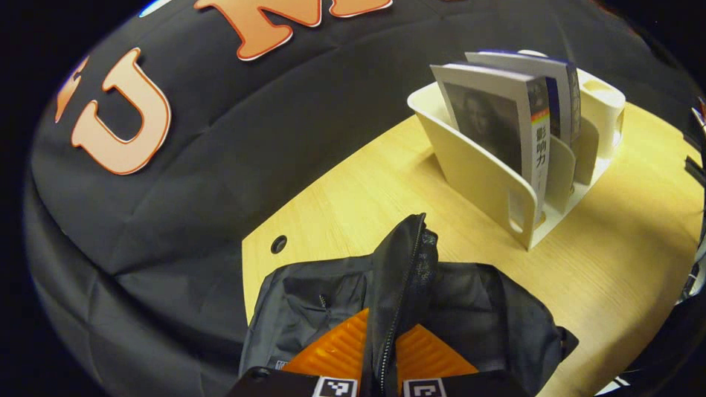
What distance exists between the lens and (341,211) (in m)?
0.53

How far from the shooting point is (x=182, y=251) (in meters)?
0.61

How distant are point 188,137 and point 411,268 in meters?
0.57

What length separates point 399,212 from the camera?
43.3 cm

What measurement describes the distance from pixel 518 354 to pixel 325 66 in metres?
0.65

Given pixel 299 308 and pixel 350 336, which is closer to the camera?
pixel 350 336

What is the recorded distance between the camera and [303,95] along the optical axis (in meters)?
0.49

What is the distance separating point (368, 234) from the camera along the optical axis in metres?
0.44

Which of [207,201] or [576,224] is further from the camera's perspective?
[207,201]

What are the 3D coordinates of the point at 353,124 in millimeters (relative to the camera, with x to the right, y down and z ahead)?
(-1, -223, 602)

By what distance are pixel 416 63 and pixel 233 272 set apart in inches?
37.10

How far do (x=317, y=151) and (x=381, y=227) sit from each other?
0.31m

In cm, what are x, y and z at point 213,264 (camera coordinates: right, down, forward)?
(-48.8, 23.8, 68.7)

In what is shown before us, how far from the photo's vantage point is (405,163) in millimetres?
528

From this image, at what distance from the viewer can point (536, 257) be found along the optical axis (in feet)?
0.79

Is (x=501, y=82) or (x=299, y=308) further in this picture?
(x=299, y=308)

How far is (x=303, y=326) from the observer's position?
29.7 cm

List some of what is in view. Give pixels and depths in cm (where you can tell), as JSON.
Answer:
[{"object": "portrait cover", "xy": [498, 128], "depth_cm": 21.8}, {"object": "cream bookshelf", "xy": [490, 180], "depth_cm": 25.2}, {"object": "zipper", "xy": [387, 348], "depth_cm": 8.7}, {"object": "wooden bench", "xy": [617, 262]}, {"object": "black schoolbag", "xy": [468, 314], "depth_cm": 21.3}]
